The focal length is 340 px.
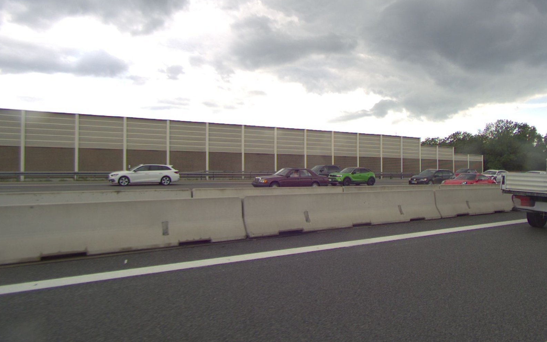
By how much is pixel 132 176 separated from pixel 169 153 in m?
12.2

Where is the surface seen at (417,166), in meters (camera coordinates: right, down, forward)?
(21.56, -0.64, 49.92)

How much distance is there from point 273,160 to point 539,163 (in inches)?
1287

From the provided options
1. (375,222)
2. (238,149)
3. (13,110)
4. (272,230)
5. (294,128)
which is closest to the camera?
(272,230)

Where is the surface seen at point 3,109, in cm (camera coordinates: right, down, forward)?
(-2299, -504, 2945)

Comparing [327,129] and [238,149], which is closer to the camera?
[238,149]

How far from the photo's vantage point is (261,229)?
6.83 metres

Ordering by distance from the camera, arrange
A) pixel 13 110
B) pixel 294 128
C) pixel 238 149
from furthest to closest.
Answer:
pixel 294 128, pixel 238 149, pixel 13 110

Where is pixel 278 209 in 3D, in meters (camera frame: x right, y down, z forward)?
(0.11, 0.78, 7.24)

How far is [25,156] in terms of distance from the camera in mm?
30028

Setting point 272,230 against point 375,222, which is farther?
point 375,222

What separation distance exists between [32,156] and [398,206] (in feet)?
106

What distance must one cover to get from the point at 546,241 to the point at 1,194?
40.0 feet

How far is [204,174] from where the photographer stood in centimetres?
3642

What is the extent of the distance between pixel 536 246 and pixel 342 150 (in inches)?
1509

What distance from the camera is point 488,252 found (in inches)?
226

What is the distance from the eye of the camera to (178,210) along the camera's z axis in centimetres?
626

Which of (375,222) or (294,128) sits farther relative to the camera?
(294,128)

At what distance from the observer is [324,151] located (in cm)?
4271

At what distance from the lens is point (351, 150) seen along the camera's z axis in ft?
146

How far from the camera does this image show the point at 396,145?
157ft

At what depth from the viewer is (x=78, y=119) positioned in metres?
31.8

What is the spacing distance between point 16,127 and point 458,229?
34.9m
